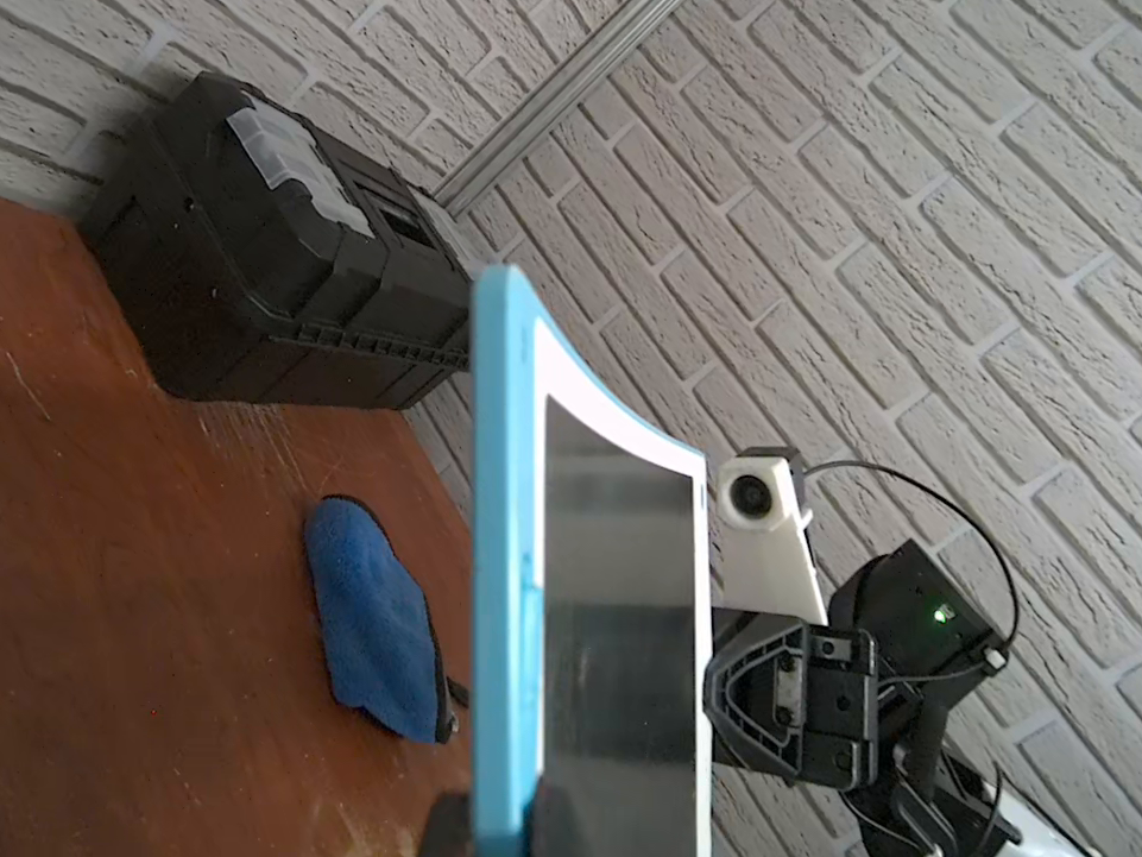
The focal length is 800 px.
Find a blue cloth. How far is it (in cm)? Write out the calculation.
Pixel: (372, 613)
Edges: (318, 502), (421, 742)
Size in the image = √((421 − 318)² + (742 − 502)²) = 261 px
Actual size ≈ 18.1 cm
Distance from the camera = focal length × actual size / size in the image = 800 × 18.1 / 261 = 55.5 cm
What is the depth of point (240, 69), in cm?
67.7
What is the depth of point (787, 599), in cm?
39.4
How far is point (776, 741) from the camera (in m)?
0.364
